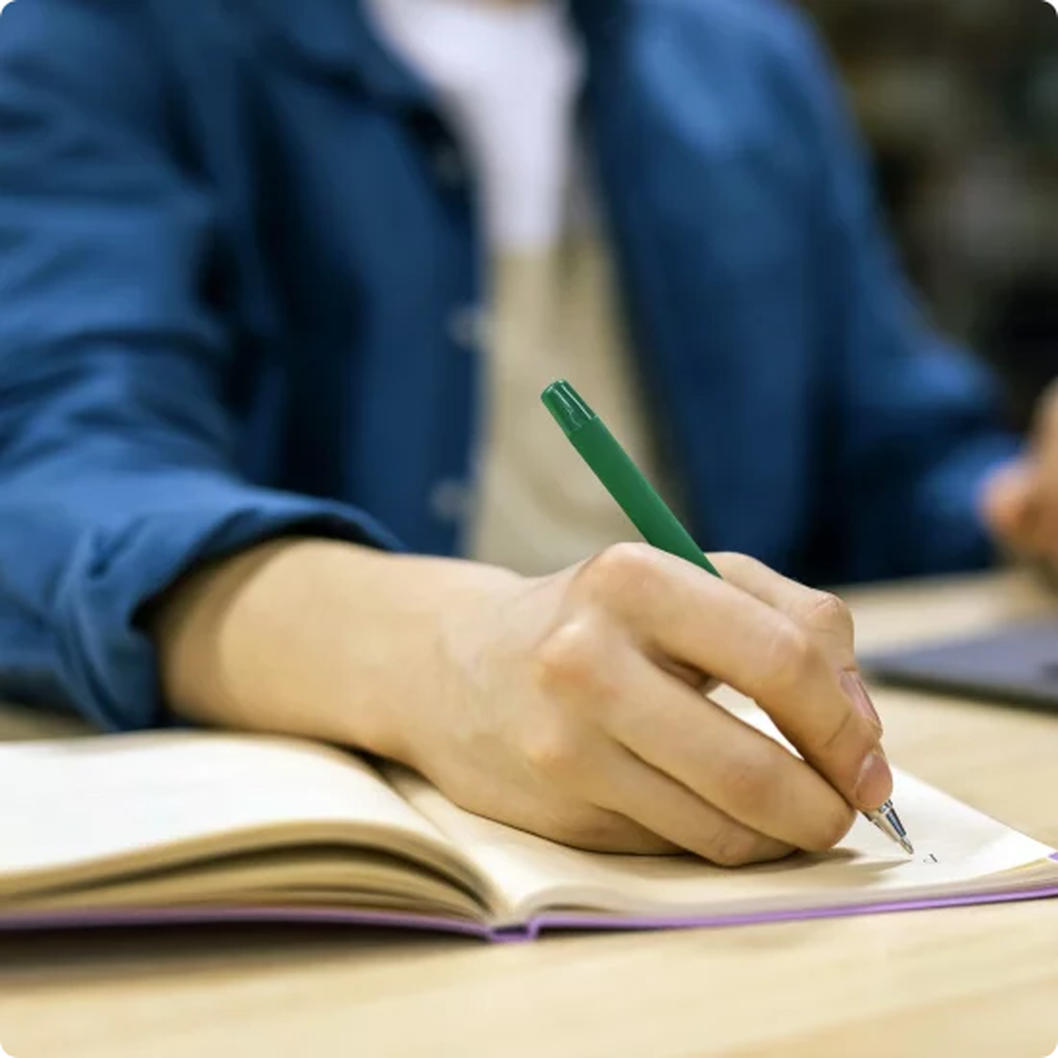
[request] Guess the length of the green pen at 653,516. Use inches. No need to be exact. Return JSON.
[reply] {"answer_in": 5}
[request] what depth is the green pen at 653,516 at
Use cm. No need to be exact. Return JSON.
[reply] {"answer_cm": 53}
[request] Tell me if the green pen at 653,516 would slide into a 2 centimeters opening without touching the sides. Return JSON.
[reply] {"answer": true}
